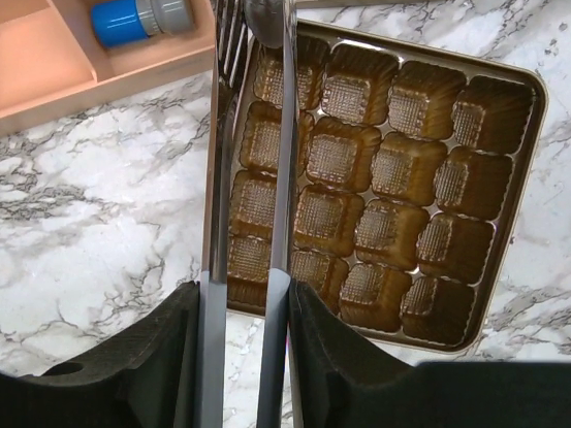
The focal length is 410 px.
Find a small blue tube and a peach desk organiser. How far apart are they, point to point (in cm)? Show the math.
Small blue tube: at (117, 22), depth ≈ 26.3 cm
Peach desk organiser: at (20, 63), depth ≈ 27.0 cm
Offset in the image plane ≈ 7.2 cm
Depth offset = 27.0 - 26.3 = 0.7 cm
Total distance = √(offset in the image plane² + depth offset²) = √(7.2² + 0.7²) = 7.2 cm
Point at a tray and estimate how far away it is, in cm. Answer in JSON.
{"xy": [419, 135], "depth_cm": 29.1}
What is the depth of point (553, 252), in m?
0.312
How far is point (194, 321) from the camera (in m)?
0.124
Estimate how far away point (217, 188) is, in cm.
14.2
